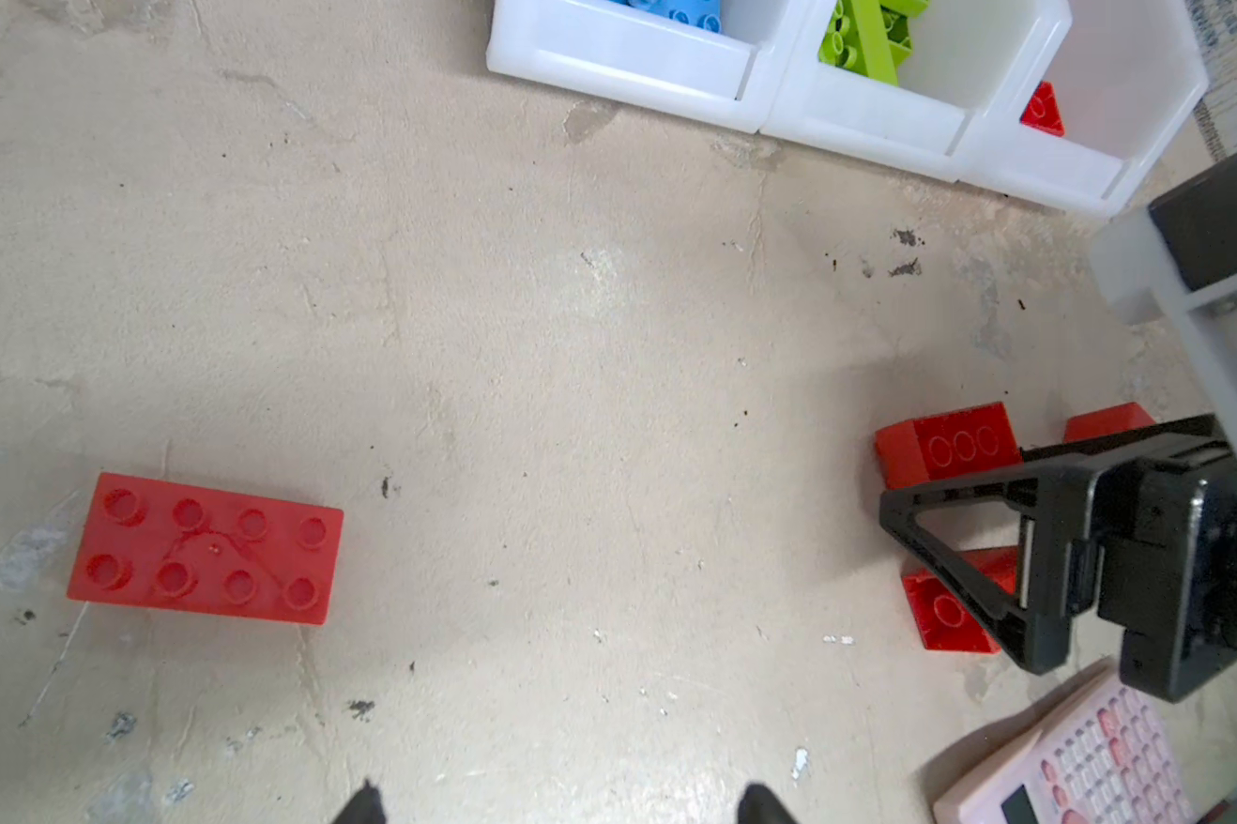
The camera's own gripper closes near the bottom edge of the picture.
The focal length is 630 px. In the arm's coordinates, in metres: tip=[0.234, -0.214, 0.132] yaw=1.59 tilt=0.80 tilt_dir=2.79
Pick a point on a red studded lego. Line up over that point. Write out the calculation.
Red studded lego: pixel (179, 547)
Where the gripper would land: (425, 721)
Error right in the image ≈ -0.072 m
Error up in the image ≈ 0.046 m
Image right, in the arm's axes = (cos(yaw), sin(yaw)) = (cos(1.59), sin(1.59)) = (-0.019, 1.000)
Image up, in the arm's axes = (-sin(yaw), cos(yaw)) = (-1.000, -0.019)
Move = error right × image right + error up × image up = -0.072 × (-0.019, 1.000) + 0.046 × (-1.000, -0.019) = (-0.045, -0.073) m
Goal = tip + move = (0.234, -0.214) + (-0.045, -0.073) = (0.189, -0.287) m
Length of the move = √((-0.045)² + (-0.073)²) = 0.086 m
Already lined up (within 0.02 m)? 0.086 ≥ 0.02, so no
